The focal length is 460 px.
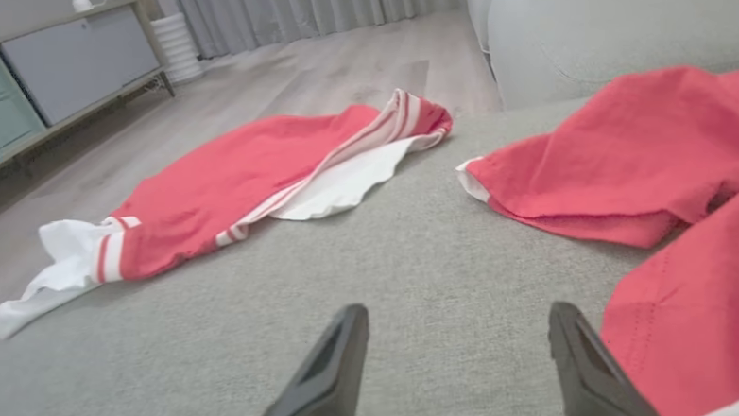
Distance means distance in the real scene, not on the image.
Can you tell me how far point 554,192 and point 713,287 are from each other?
0.339 ft

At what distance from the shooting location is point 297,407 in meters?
0.07

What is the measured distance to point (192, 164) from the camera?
465mm

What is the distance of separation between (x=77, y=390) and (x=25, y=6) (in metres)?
2.89

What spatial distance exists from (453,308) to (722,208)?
11.7cm

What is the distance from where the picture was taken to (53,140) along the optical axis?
8.763 ft

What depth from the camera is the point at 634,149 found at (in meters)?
0.23

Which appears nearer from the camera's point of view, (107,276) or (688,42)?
(107,276)

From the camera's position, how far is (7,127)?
1944 mm

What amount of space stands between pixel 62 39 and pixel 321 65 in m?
1.16

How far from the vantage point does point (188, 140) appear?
82.30 inches

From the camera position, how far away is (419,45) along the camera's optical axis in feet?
8.80

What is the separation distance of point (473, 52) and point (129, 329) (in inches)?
88.01

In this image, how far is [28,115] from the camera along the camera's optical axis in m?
2.04

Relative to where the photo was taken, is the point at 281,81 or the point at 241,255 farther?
the point at 281,81

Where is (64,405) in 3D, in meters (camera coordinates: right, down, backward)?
(-0.143, 0.093, -0.229)

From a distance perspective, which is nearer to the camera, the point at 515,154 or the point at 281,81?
the point at 515,154

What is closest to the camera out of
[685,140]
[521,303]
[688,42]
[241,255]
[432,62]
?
[521,303]

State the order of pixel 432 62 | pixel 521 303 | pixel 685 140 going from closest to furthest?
pixel 521 303 → pixel 685 140 → pixel 432 62

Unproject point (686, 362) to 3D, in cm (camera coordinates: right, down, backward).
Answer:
(10.2, 4.9, -12.8)

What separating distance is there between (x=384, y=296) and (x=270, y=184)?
17.1 cm

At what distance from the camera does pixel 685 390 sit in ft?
0.41

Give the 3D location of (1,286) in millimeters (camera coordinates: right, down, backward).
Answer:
(-945, 207, -1327)
